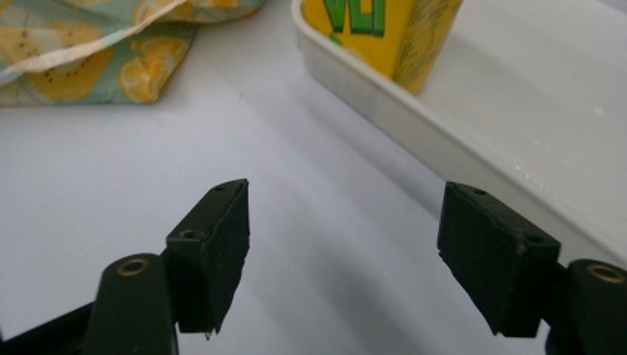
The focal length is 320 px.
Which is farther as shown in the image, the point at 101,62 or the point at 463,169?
the point at 101,62

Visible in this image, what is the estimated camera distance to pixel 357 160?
170 millimetres

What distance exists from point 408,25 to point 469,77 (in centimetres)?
7.8

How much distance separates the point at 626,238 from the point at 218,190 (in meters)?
0.185

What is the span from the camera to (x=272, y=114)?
7.22 inches

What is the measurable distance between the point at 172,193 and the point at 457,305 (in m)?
0.146

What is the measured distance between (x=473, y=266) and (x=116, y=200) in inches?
6.44

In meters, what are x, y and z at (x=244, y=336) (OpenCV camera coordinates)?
(-0.029, 0.068, 0.136)

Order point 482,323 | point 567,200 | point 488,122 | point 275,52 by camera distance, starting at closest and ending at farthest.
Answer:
point 482,323, point 567,200, point 488,122, point 275,52

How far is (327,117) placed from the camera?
18.2 centimetres

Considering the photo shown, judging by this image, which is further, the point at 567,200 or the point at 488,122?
the point at 488,122

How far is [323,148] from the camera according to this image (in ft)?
0.570

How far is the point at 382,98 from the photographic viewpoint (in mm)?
155

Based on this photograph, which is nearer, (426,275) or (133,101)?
(426,275)

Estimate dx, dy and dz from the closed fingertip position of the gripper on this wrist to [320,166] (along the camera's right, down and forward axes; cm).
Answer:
(-0.5, -1.2, 5.7)

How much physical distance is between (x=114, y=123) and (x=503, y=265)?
19.8cm

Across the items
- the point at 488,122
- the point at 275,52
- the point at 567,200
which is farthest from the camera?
the point at 275,52

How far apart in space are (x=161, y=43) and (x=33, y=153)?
0.304 feet

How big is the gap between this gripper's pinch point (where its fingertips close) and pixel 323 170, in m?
0.057

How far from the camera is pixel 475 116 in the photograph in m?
0.181

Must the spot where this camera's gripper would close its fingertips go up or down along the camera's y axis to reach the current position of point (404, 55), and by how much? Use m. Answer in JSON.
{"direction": "up", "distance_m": 0.064}

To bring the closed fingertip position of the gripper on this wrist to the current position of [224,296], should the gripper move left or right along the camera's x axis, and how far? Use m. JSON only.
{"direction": "left", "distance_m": 0.030}

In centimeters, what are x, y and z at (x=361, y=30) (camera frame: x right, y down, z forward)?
(2.3, -6.9, 15.1)

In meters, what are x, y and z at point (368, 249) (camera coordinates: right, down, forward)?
(0.026, 0.034, 0.151)

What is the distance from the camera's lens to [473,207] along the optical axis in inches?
3.22

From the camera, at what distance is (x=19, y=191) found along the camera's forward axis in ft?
0.544

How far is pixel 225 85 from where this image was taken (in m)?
0.193
